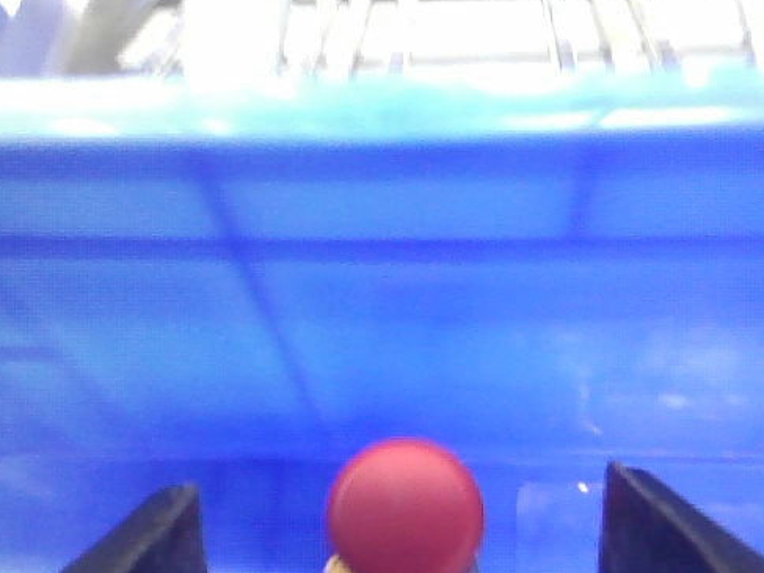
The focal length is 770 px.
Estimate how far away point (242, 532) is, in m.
0.252
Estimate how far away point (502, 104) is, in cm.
12.8
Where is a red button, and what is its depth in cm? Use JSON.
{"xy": [407, 509], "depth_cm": 18.2}
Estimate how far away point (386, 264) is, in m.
0.160
